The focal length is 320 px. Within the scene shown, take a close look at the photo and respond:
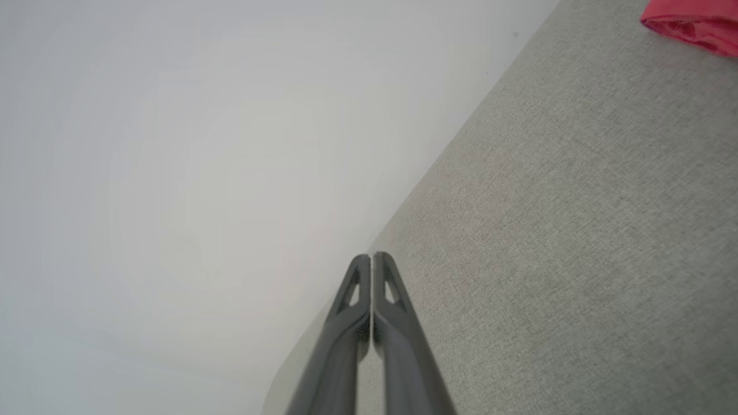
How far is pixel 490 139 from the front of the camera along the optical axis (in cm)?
30.8

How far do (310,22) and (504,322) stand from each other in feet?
1.545

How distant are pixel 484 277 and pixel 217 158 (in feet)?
1.596

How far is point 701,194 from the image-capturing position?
13.9cm

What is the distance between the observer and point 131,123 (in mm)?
496

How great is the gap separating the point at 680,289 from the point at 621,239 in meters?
0.034

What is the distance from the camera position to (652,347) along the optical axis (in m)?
0.133

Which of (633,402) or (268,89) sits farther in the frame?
(268,89)

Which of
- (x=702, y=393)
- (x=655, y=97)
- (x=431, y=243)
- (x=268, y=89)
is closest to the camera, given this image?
(x=702, y=393)

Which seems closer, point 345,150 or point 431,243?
point 431,243

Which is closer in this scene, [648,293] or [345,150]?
[648,293]

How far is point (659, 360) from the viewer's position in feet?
0.423

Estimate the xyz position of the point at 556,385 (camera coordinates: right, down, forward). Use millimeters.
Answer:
(94, 89, 160)

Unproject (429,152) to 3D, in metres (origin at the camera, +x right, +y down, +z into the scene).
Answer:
(0.108, -0.097, 0.574)

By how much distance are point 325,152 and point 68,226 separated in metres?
0.488

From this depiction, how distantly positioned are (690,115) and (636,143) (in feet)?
0.084

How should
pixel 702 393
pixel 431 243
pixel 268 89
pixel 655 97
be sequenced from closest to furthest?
1. pixel 702 393
2. pixel 655 97
3. pixel 431 243
4. pixel 268 89

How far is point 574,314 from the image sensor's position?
166 mm

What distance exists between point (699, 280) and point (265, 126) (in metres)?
0.536

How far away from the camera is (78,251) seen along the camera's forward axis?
59.3 centimetres

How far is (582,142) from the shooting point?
0.208 meters

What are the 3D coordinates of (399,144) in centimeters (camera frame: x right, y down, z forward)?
(5.5, -11.0, 56.4)

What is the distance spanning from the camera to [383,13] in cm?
47.3
